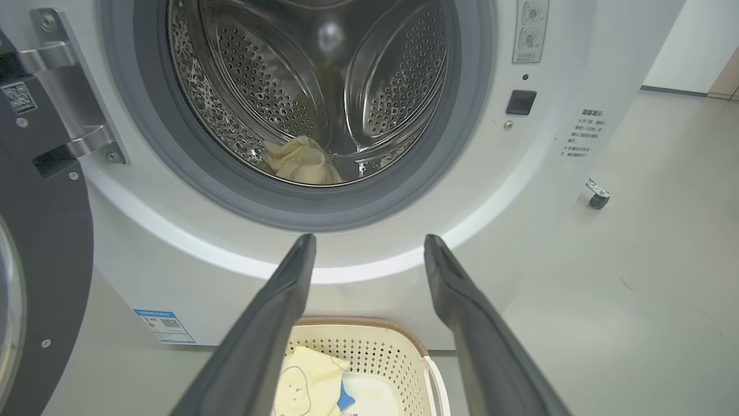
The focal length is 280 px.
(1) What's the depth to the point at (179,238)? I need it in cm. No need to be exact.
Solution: approx. 33 cm
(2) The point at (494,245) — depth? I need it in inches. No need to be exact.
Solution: approx. 14 in
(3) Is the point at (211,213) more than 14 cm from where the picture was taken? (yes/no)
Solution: yes
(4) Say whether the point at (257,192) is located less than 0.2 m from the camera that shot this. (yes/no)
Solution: no
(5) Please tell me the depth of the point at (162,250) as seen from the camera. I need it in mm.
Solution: approx. 333 mm
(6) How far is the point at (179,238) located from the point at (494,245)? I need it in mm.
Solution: approx. 383 mm
